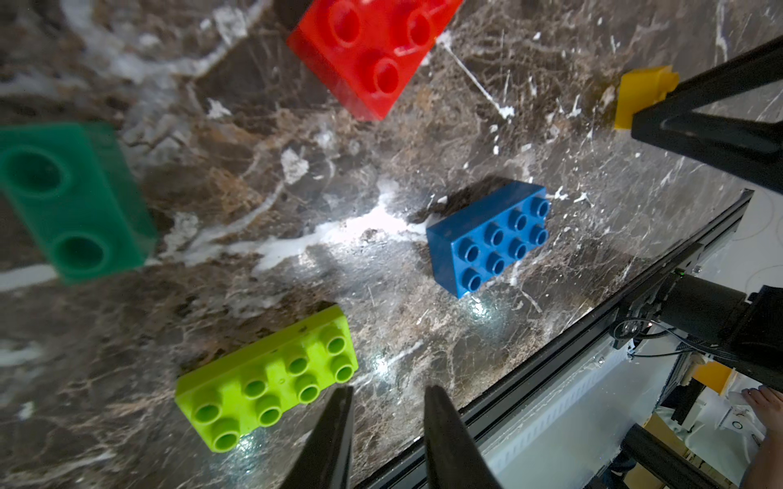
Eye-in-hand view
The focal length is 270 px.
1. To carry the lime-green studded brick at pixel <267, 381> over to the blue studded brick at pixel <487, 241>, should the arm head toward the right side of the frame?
yes
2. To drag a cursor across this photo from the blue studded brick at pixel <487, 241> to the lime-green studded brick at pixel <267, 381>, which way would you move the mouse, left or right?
left
